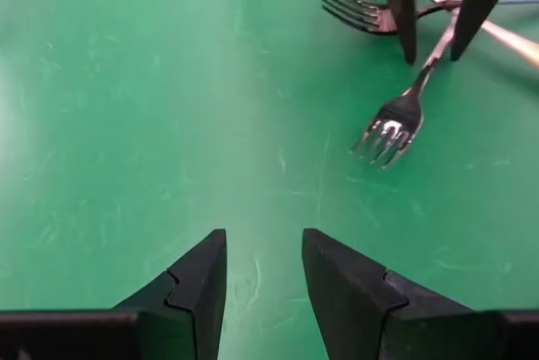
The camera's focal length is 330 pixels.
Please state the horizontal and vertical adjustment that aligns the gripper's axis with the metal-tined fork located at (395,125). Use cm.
Right by 8.6 cm and up by 2.3 cm.

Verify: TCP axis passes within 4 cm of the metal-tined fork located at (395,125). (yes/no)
No.

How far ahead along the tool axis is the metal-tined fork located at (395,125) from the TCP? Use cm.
Approx. 10.1 cm.

